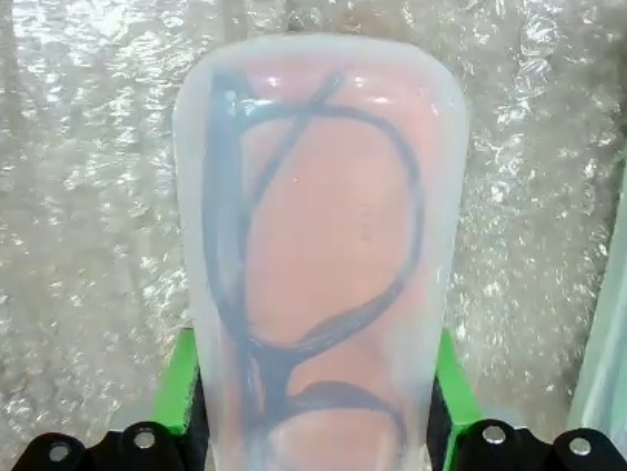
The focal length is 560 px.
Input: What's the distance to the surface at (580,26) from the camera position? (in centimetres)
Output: 11.8 cm.
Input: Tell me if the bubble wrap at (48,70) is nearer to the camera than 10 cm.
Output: Nope.
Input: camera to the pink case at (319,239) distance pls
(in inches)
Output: 4.7 in.
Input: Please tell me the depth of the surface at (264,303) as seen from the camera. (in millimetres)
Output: 122 mm.
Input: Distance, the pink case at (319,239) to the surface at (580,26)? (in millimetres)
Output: 82 mm.
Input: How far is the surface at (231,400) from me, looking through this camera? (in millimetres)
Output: 128 mm.
